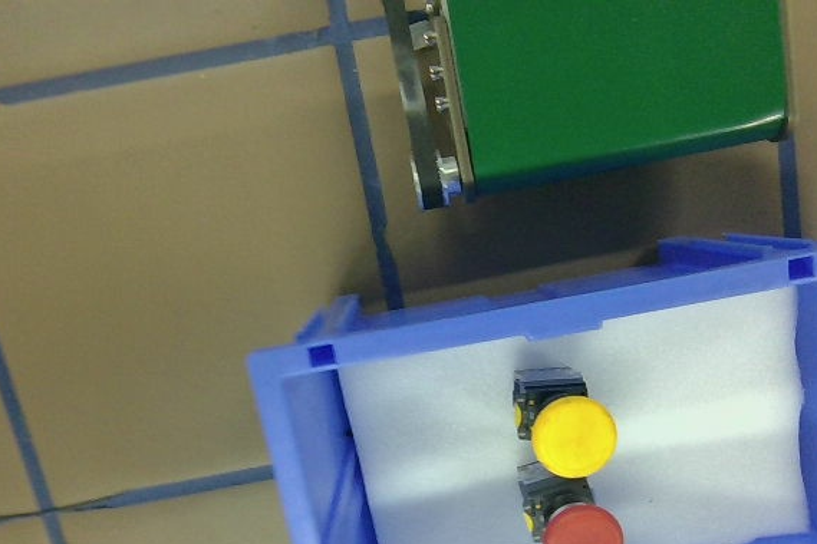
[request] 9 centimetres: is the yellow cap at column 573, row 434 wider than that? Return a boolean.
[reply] false
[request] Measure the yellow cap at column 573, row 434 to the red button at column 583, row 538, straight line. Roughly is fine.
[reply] ~5 centimetres
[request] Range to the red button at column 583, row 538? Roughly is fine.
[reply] ~31 centimetres
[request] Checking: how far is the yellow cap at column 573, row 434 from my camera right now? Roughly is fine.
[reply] ~30 centimetres
